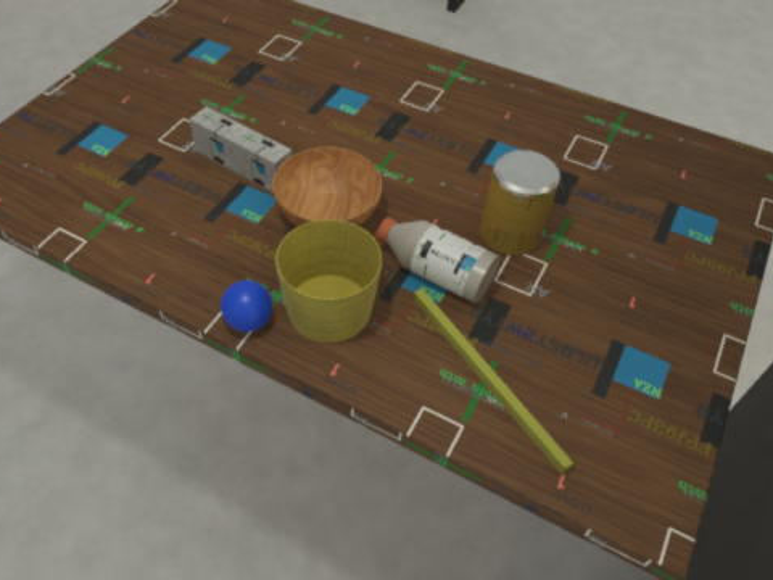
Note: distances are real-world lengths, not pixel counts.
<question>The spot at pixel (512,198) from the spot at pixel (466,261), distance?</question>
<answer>9.0 cm</answer>
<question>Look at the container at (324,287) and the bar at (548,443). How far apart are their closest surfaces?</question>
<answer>4.9 cm</answer>
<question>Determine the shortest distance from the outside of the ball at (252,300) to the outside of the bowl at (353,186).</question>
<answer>9.8 cm</answer>
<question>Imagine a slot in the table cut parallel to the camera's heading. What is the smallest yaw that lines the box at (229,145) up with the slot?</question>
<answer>60°</answer>
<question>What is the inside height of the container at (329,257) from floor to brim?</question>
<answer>8.6 cm</answer>
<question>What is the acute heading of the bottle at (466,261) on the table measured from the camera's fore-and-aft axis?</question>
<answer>62°</answer>
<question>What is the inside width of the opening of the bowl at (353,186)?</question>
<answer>13.1 cm</answer>
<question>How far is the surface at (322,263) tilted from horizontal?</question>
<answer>83°</answer>
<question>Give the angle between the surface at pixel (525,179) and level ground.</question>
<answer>1°</answer>
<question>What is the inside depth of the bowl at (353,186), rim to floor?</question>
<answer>5.2 cm</answer>
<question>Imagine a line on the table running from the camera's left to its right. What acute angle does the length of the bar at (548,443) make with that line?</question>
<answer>56°</answer>
